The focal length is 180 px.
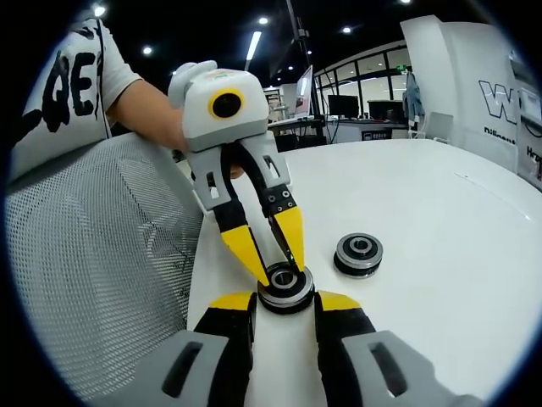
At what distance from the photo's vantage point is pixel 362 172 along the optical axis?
35.1cm

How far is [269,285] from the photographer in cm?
12.3

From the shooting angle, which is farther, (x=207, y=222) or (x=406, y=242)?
(x=207, y=222)

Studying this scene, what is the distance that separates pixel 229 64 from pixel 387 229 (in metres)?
4.423

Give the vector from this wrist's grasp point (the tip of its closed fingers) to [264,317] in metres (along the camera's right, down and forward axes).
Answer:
(-0.015, 0.020, -0.010)

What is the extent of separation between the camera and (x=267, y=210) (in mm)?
142

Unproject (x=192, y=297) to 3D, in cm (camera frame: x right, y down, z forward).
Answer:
(-8.0, 8.2, 13.6)

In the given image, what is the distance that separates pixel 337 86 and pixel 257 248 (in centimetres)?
462.6

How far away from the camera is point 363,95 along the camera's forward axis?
300.9 cm

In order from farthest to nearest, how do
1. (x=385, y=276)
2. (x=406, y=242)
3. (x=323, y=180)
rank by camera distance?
(x=323, y=180) → (x=406, y=242) → (x=385, y=276)

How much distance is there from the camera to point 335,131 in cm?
205.4

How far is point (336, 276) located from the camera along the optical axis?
0.140 metres

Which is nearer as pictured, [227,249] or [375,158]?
[227,249]

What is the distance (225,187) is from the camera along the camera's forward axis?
0.138 metres

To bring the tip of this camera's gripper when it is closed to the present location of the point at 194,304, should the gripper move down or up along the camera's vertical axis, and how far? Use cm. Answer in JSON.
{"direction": "down", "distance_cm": 2.3}

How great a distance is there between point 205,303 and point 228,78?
183 mm

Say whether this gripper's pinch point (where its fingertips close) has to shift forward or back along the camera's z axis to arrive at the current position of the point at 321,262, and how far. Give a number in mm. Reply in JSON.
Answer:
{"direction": "forward", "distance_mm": 33}

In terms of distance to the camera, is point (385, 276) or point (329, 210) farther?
point (329, 210)

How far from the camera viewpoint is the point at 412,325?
8.0 centimetres

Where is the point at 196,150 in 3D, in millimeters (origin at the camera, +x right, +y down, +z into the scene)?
(-75, -52, 142)

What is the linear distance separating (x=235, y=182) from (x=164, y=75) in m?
4.189

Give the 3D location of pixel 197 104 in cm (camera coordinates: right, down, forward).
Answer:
(-6.1, -7.6, 10.6)

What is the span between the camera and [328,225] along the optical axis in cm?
20.7

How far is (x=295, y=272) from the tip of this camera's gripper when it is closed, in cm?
1.5

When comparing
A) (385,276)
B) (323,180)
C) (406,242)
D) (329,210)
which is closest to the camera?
(385,276)

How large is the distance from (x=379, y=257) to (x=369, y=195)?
15.5 centimetres

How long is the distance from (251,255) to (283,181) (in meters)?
0.064
